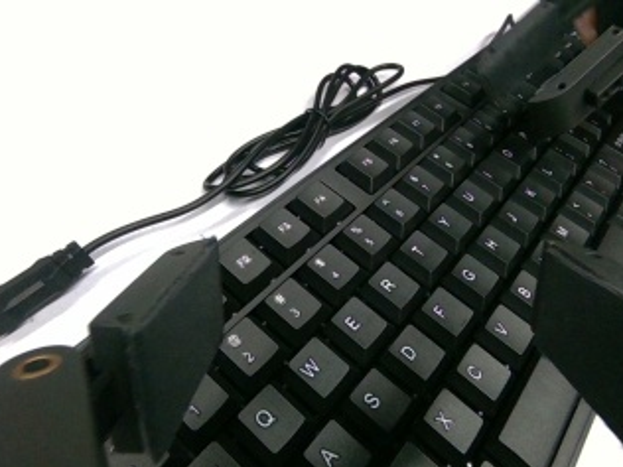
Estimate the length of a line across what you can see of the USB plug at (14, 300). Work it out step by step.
Actual span ≈ 1.3 cm
Opposite edges: (3, 284), (25, 317)
Span in the image = √((25 - 3)² + (317 - 284)²) = 40 px
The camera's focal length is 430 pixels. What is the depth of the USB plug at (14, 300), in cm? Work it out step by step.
Distance = focal length · actual span / span in the image = 430 · 1.3 / 40 = 14.0 cm
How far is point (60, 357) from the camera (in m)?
0.06
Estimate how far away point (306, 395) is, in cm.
11.9
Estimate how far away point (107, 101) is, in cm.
20.6
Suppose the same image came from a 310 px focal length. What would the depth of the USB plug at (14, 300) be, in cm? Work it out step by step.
Distance = focal length · actual span / span in the image = 310 · 1.3 / 40 = 10.1 cm
